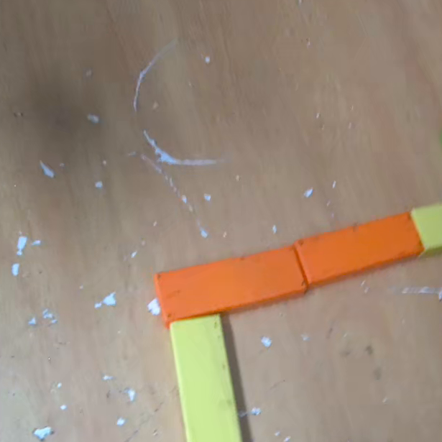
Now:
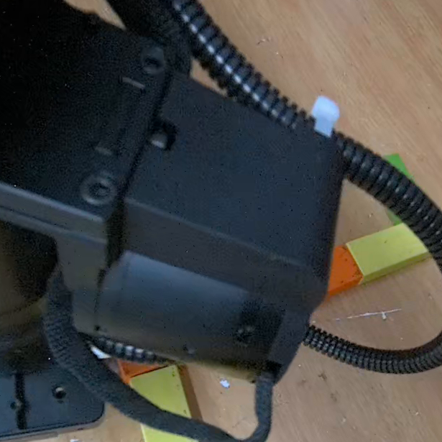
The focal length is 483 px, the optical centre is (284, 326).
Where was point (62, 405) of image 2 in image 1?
moved
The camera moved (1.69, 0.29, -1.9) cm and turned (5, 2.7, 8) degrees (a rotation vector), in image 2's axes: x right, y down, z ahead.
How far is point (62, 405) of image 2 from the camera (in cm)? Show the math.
In image 1: it moved, so can't triangulate
Estimated depth ~ 19.6 cm
